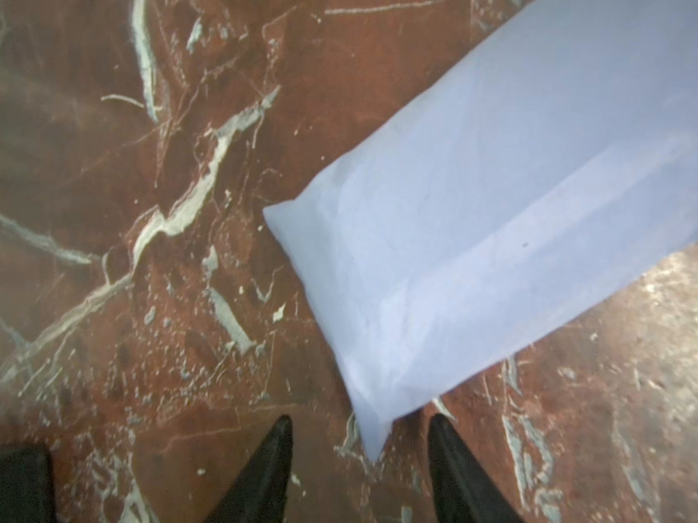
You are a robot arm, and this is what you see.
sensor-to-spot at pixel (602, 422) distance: 9cm.
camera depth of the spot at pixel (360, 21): 12cm.
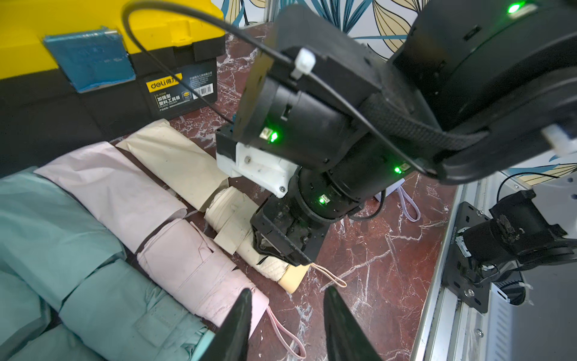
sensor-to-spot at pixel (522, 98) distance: 8cm.
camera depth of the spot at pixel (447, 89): 10cm.
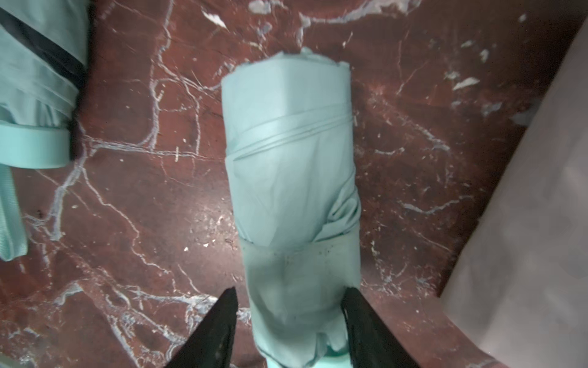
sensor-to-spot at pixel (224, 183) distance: 13cm.
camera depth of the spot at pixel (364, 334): 7cm.
